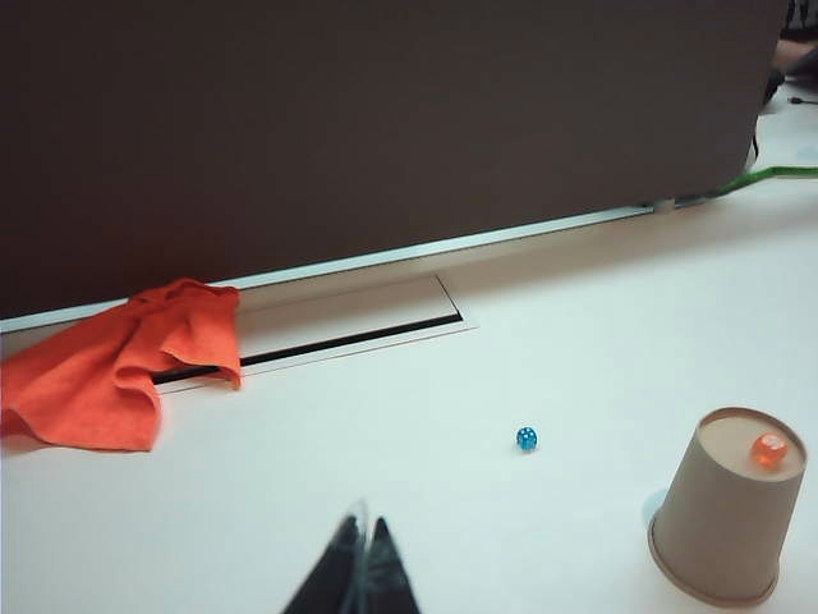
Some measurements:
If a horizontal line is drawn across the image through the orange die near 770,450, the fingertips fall below it.
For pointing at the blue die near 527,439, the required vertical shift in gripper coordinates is down.
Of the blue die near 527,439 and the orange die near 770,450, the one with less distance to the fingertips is the orange die.
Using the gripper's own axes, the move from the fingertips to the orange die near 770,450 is 18.6 cm to the right, 12.8 cm down and 16.2 cm forward.
